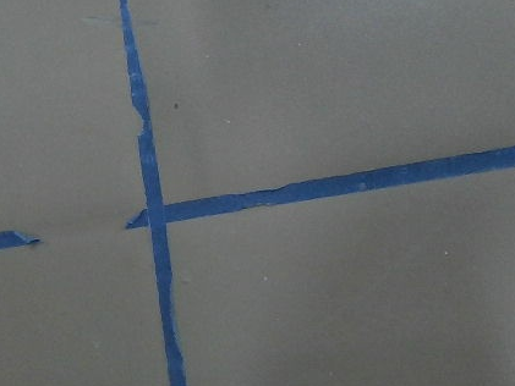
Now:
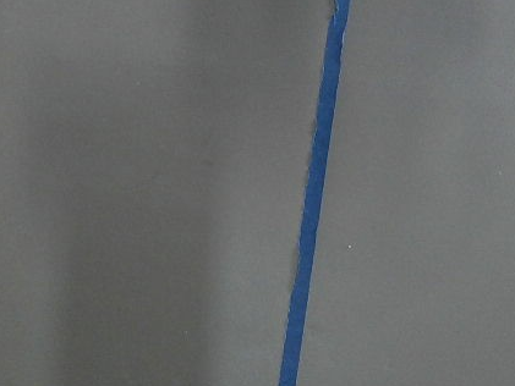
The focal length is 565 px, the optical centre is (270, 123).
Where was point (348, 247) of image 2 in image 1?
out of view
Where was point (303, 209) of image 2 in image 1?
out of view
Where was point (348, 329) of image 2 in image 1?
out of view
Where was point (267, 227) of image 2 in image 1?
out of view
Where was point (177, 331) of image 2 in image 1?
out of view
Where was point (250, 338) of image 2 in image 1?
out of view
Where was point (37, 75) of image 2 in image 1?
out of view
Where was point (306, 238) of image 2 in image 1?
out of view
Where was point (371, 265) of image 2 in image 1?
out of view
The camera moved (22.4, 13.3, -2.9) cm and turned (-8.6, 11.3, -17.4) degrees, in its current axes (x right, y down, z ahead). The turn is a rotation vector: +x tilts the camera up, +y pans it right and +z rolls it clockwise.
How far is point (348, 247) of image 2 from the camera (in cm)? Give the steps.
Match in image 1: out of view, so can't triangulate
Depth ≈ 32.8 cm
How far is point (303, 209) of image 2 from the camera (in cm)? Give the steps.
Match in image 1: out of view, so can't triangulate
Depth ≈ 32.7 cm
